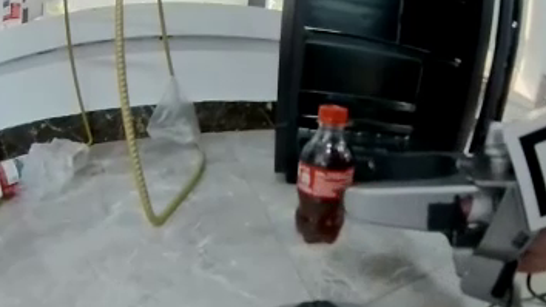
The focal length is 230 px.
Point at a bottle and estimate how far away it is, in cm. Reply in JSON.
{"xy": [324, 176], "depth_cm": 23.6}
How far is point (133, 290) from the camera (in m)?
0.19
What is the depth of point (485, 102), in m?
0.33
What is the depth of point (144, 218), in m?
0.29
